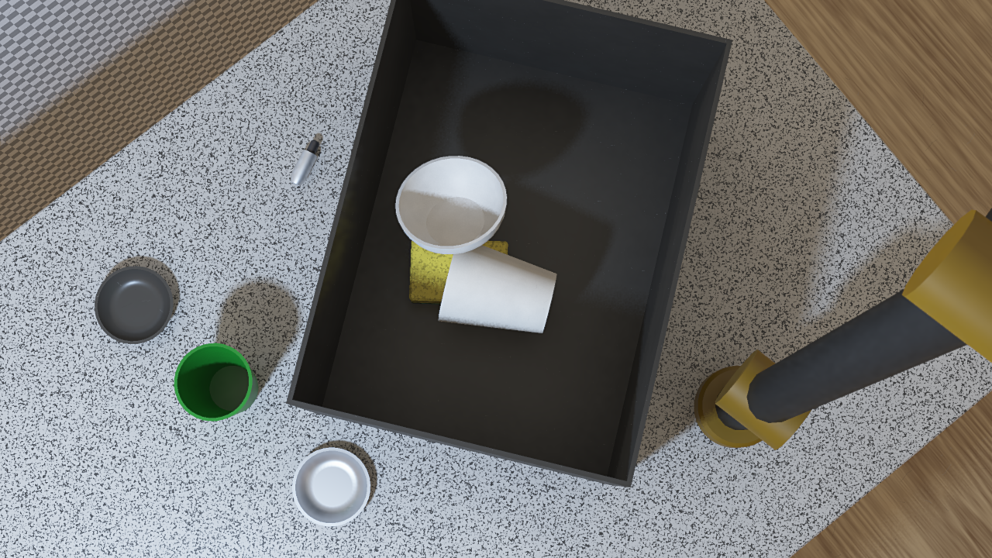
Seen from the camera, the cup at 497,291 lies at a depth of four feet.
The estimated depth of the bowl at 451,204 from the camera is five feet.
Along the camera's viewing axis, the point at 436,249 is four feet out.
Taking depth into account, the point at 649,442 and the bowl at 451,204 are one foot apart.
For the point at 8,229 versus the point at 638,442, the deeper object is the point at 8,229.
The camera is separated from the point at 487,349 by five feet.
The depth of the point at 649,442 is five feet.
